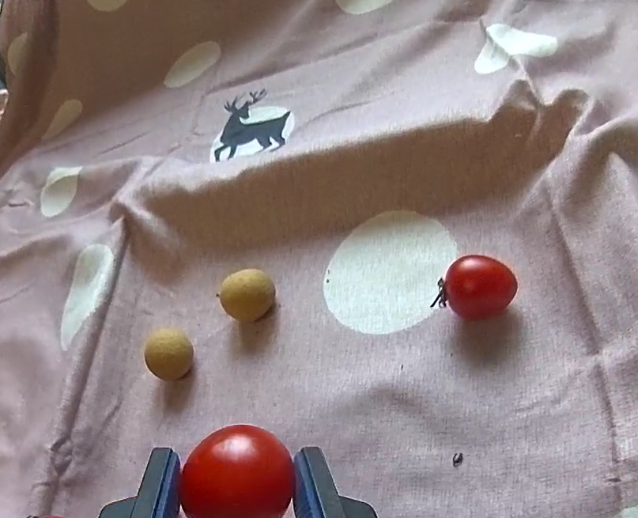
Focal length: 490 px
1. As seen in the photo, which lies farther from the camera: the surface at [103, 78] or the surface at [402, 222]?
The surface at [103, 78].
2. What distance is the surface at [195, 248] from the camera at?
0.276 meters.
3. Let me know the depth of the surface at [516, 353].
0.180 meters.
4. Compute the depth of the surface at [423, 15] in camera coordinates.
0.348 meters.
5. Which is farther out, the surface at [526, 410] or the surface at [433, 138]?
The surface at [433, 138].
